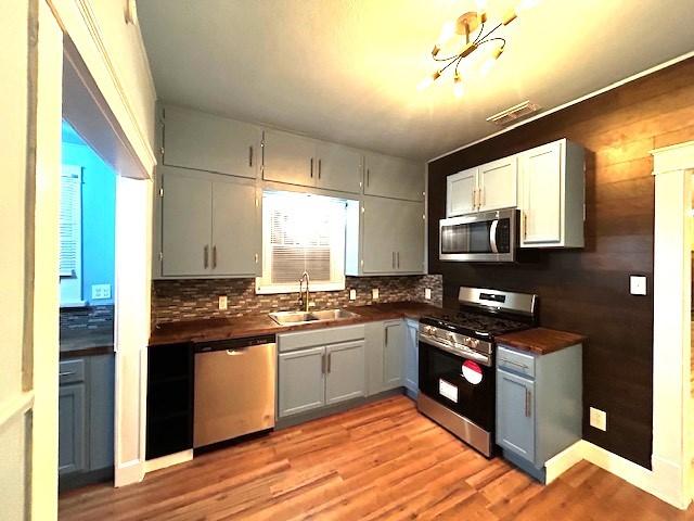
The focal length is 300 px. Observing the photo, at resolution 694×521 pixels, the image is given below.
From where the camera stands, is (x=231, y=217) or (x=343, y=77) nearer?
(x=343, y=77)

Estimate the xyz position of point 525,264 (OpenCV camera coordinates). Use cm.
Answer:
(149, 3, 247)

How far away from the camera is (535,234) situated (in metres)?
2.14

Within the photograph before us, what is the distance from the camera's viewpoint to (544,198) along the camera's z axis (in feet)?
6.80

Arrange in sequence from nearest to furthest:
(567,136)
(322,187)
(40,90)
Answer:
(40,90)
(567,136)
(322,187)

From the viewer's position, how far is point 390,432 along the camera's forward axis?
2.41m

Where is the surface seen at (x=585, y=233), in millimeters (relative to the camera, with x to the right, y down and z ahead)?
(1674, -187, 2082)

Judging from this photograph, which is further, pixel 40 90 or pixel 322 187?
pixel 322 187

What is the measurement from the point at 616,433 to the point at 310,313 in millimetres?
2451

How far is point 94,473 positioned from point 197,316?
1.12 m

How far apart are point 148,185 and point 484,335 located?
249 centimetres

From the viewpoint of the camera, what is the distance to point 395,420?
2.58 metres

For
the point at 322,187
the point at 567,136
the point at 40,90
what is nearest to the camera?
the point at 40,90

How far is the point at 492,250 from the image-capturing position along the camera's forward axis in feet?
7.57

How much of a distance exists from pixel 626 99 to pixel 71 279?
4066 millimetres

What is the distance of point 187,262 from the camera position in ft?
7.43

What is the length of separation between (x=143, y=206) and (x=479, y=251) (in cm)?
246

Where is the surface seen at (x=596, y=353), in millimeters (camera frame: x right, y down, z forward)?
(1715, 636, 2031)

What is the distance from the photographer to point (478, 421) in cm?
217

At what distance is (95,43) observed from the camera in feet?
2.82

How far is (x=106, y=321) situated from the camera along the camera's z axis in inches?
86.5

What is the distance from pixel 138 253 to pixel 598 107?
10.5ft

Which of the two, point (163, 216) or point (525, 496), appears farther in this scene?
point (163, 216)
